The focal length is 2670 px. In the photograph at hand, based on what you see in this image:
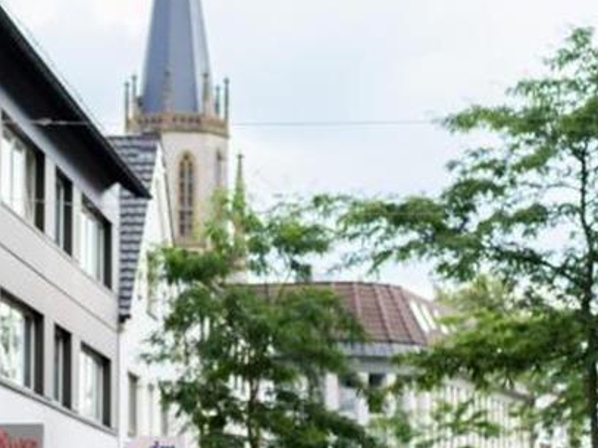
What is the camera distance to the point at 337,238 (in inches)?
1766

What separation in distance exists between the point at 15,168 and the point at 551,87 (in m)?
8.61

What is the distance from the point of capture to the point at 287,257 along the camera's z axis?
155ft

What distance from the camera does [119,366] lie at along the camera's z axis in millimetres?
55245

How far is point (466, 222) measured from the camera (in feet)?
136

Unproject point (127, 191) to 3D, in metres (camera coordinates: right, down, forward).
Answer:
(-3.67, -0.69, 56.96)

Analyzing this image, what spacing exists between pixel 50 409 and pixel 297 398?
171 inches

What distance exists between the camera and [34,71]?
41.7 metres

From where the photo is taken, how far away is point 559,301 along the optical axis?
40.9 meters

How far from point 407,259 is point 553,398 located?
21.2 metres

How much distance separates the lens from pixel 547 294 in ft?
135

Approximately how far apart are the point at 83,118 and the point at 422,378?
798 cm

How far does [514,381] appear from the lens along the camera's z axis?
1623 inches

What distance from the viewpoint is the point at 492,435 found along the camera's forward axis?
73.0 meters

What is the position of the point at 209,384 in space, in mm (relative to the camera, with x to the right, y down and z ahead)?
(-1563, 2795, 46546)

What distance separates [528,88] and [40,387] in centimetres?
1029

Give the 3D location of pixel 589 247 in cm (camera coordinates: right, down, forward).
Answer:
(438, 36, 4050)
